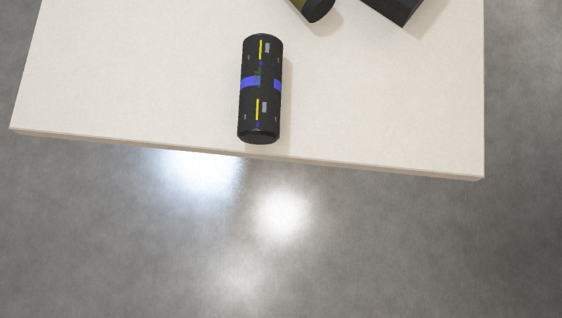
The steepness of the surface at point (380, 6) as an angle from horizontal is 90°.
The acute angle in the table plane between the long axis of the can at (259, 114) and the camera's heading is 1°.
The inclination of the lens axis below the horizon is 76°.
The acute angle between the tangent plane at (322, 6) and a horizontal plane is 90°.
